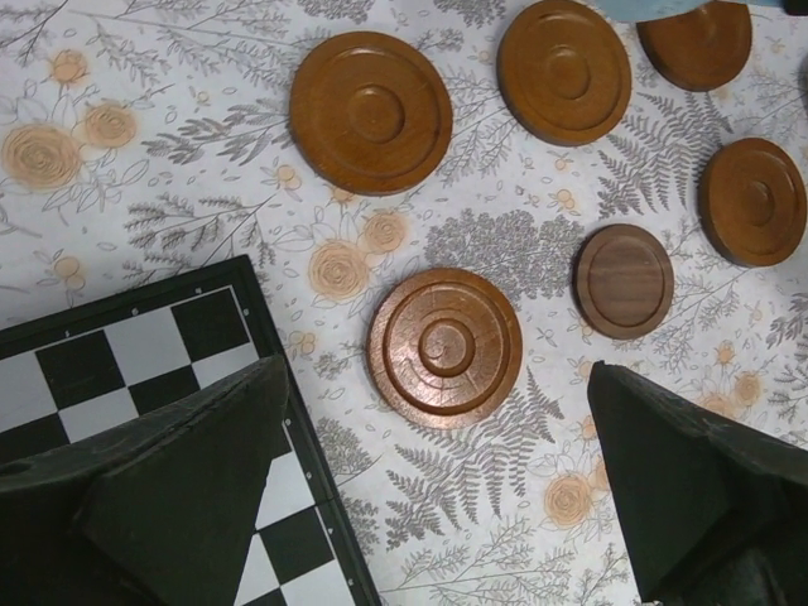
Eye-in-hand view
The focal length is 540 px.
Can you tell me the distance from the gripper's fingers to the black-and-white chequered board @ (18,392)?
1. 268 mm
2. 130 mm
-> 1
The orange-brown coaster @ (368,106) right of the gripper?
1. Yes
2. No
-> 2
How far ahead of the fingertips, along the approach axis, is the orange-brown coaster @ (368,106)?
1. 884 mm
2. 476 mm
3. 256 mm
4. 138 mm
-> 3
